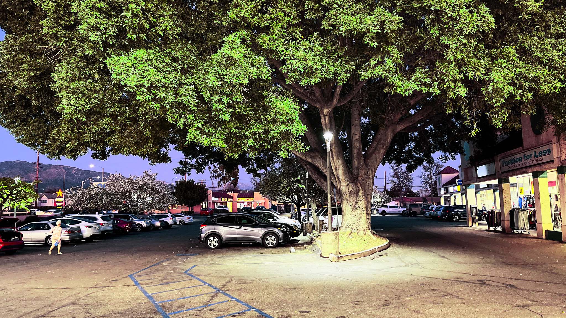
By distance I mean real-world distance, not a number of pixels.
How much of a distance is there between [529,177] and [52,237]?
28424 millimetres

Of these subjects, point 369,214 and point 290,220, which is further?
point 290,220

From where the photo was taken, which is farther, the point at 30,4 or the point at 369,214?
the point at 369,214

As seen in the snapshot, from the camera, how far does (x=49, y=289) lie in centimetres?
962

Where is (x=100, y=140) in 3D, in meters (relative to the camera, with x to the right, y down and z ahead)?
(-6.69, -0.66, 15.62)

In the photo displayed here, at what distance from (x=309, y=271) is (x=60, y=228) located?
39.3 ft

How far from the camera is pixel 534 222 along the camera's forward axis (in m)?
24.7

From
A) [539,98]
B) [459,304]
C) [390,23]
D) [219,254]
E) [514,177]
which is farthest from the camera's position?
[514,177]

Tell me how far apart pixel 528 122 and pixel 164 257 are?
1687 cm

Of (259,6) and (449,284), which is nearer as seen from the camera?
(449,284)

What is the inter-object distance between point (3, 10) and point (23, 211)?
62816mm

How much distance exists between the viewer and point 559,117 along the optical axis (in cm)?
1370

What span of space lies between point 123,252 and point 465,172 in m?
23.1

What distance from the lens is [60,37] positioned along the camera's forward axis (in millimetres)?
12500

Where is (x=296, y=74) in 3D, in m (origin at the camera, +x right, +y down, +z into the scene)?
(0.39, -2.42, 12.16)

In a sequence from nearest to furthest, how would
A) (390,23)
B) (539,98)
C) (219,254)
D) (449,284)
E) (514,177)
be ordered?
1. (449,284)
2. (390,23)
3. (539,98)
4. (219,254)
5. (514,177)

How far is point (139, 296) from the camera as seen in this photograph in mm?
8695

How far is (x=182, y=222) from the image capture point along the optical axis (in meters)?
46.2

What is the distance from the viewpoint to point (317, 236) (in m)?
24.5

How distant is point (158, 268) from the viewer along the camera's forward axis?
42.3 ft

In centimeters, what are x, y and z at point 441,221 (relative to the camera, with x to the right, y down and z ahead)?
(1609, 631, 4325)

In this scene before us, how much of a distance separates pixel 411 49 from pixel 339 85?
2.67 metres

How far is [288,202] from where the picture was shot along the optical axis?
132ft
